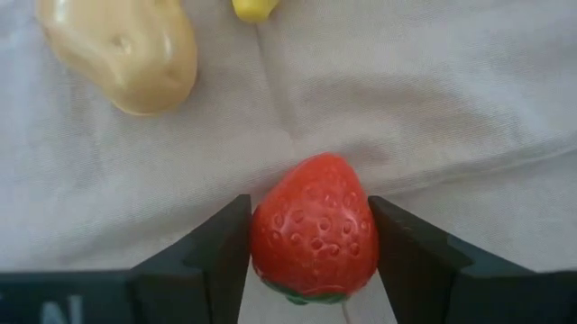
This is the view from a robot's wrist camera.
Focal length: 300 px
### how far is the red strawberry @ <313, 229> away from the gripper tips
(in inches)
0.8in

